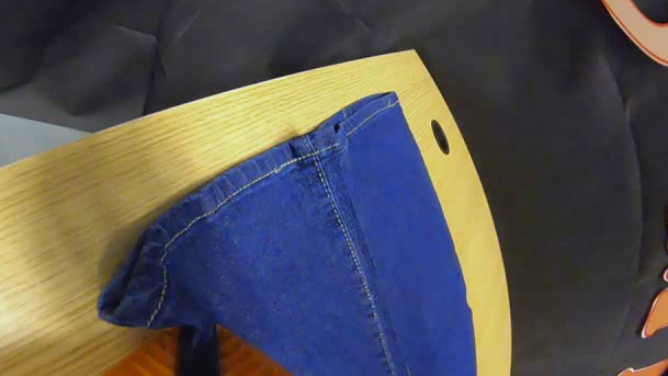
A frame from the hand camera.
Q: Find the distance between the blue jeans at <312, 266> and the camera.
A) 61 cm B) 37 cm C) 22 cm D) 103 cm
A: C
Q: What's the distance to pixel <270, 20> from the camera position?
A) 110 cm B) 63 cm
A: B
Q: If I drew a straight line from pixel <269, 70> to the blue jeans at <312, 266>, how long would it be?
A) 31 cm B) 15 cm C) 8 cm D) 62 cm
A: D
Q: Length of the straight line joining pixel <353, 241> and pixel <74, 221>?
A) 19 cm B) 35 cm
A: A
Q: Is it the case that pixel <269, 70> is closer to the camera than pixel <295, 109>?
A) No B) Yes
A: A
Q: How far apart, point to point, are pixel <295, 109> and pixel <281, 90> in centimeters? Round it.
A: 2 cm
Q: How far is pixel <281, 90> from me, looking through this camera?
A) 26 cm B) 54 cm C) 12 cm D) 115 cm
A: A
